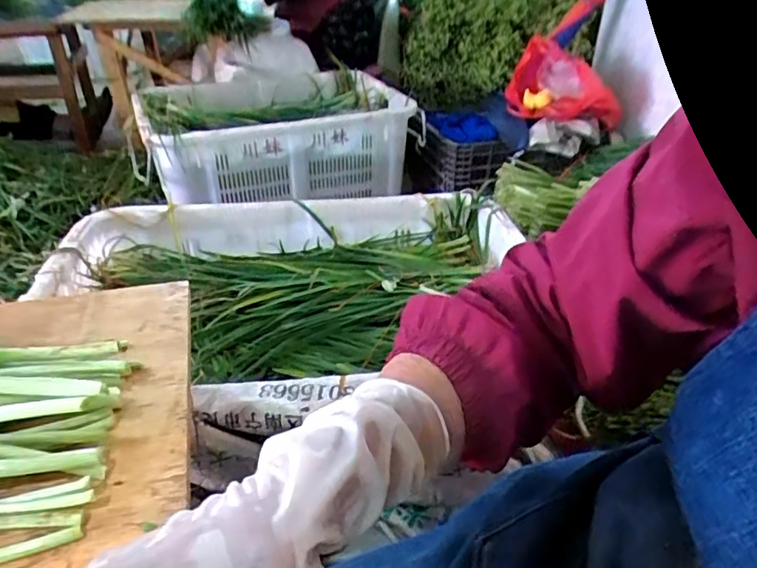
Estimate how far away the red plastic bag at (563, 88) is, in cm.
133.0
